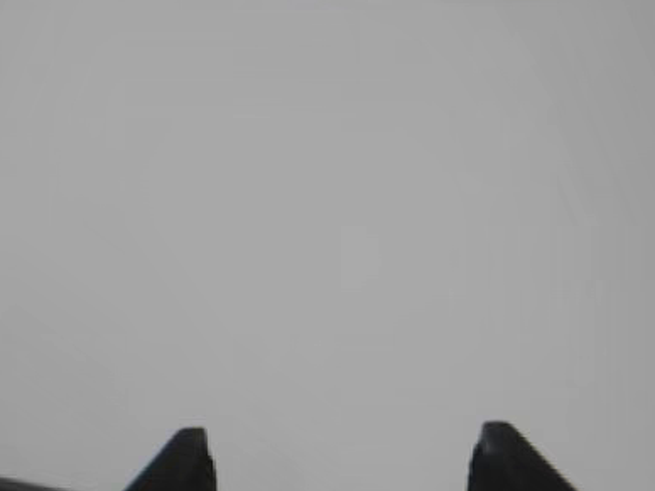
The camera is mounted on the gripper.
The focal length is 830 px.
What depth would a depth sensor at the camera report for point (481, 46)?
18.9 in

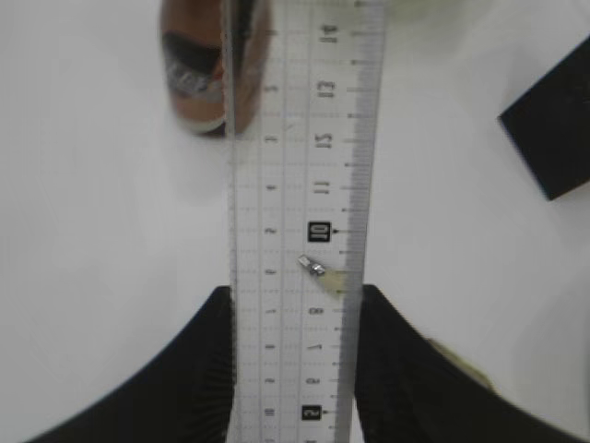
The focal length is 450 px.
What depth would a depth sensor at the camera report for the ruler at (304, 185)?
3.7 in

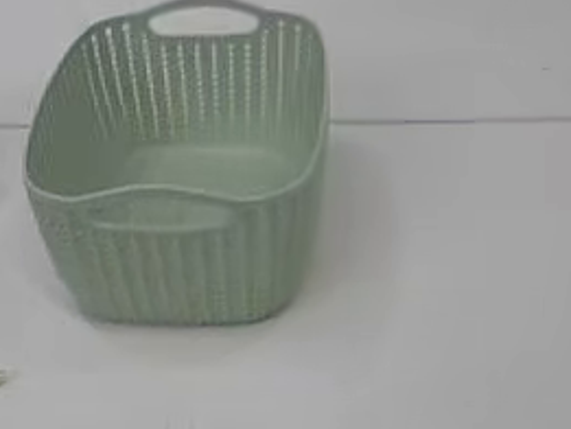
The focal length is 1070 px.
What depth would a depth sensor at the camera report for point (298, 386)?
20.9 in

